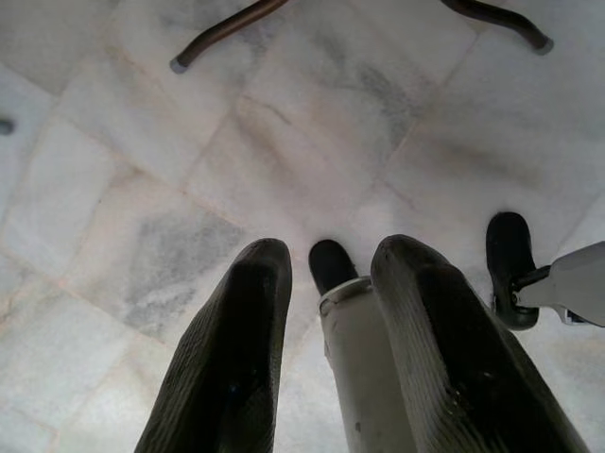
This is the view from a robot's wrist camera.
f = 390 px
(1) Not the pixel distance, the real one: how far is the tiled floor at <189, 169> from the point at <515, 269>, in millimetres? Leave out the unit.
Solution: 563
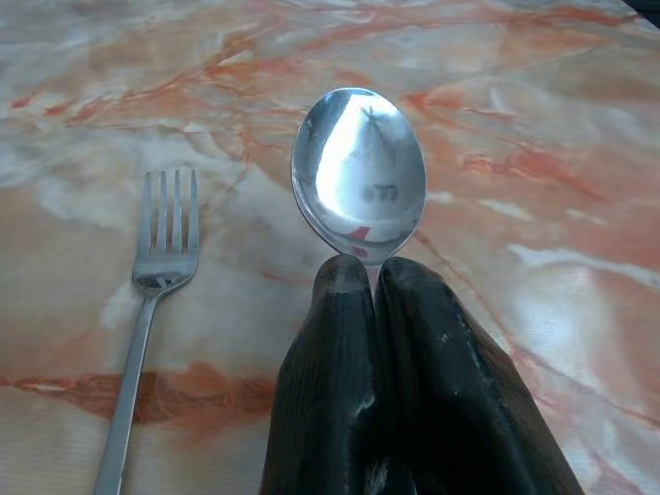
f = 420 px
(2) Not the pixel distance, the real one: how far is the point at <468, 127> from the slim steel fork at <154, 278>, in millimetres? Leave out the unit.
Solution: 179
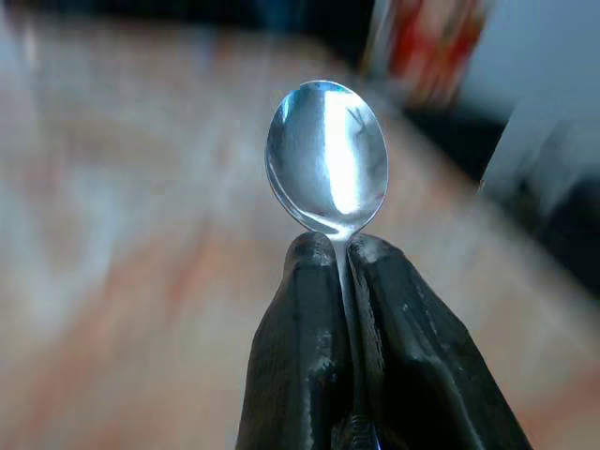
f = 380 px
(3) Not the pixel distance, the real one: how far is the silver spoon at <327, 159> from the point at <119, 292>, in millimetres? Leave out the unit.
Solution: 137
